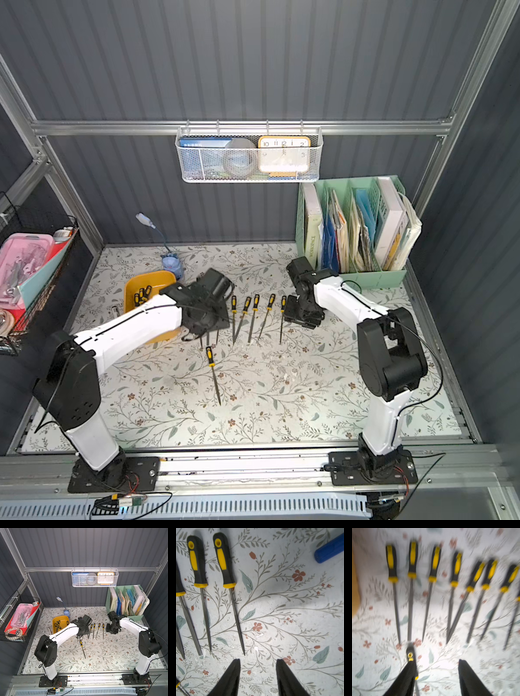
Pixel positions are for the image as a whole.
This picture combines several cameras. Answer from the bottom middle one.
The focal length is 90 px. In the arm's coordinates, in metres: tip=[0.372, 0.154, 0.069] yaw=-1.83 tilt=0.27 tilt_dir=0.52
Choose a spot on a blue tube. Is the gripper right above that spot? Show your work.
Blue tube: pixel (338, 545)
Spot straight below the gripper: (266, 633)
Error right in the image ≈ 0.071 m
Error up in the image ≈ 0.109 m
Image right, in the arm's axes = (cos(yaw), sin(yaw)) = (cos(-1.83), sin(-1.83)) = (-0.256, -0.967)
Image up, in the arm's axes = (-sin(yaw), cos(yaw)) = (0.967, -0.256)
Move = error right × image right + error up × image up = 0.071 × (-0.256, -0.967) + 0.109 × (0.967, -0.256) = (0.087, -0.097) m
Goal = tip + move = (0.372, 0.154) + (0.087, -0.097) = (0.459, 0.057) m
Length of the move = √(0.087² + (-0.097)²) = 0.130 m
Lined up (within 0.02 m)? 0.130 ≥ 0.02, so no
